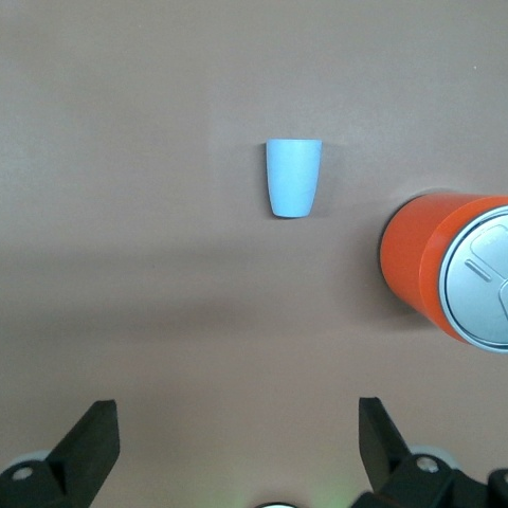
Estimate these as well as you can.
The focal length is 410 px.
The gripper tips — how far from the orange can? [centimeters]
Answer:
37.6 centimeters
fingertips to the light-blue cup under 20 centimeters? (Y/N)
Answer:
N
